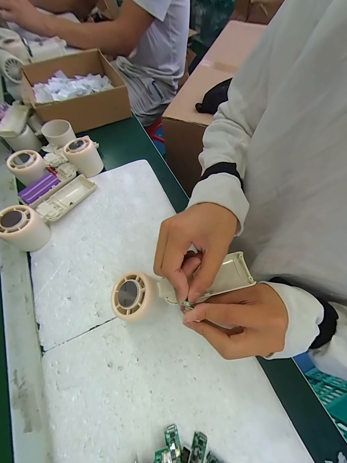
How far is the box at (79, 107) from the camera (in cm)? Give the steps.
Edges: (27, 103), (122, 80)
Physical size ~ 24.8 cm
Size in pixels = sqrt((122 - 27)**2 + (103 - 80)**2) = 98 px
Focal length ~ 180 px
Distance = focal length * physical size / size in pixels = 180 * 24.8 / 98 = 45.6 cm
